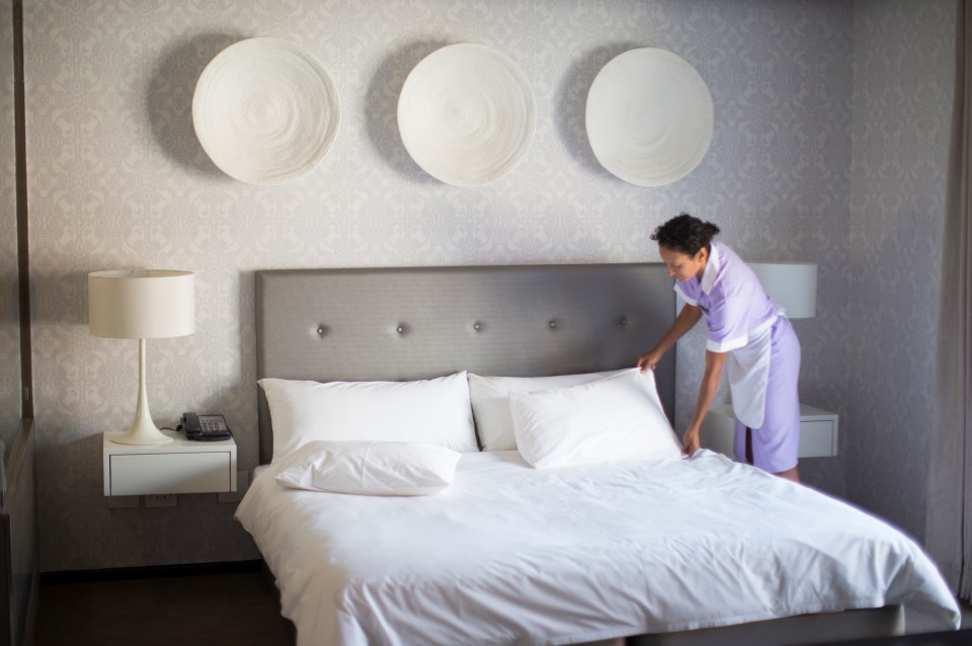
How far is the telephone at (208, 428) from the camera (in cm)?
369.1
